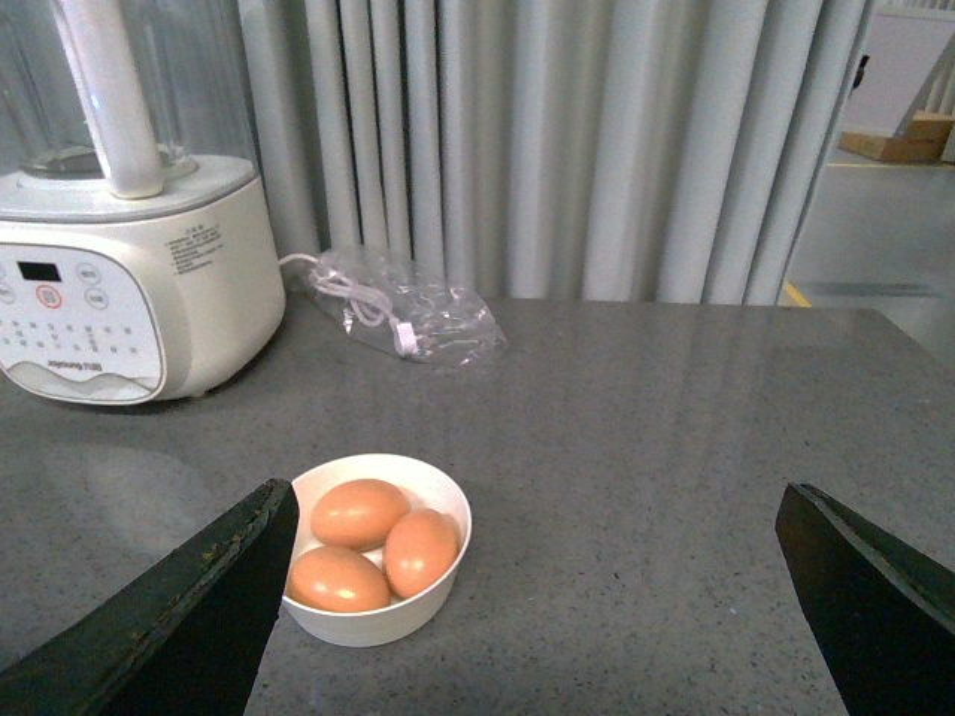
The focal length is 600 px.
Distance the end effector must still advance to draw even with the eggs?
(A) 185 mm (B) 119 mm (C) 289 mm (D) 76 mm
A
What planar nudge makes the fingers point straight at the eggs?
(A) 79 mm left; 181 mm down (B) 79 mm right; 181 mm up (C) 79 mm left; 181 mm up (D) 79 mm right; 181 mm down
A
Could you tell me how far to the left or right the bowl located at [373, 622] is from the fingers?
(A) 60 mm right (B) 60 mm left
B
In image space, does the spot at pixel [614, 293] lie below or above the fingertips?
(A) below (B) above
B
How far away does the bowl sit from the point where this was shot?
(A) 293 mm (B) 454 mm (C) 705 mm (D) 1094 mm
A
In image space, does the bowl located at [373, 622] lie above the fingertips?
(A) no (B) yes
A
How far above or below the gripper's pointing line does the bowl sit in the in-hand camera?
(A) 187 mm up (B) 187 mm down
B
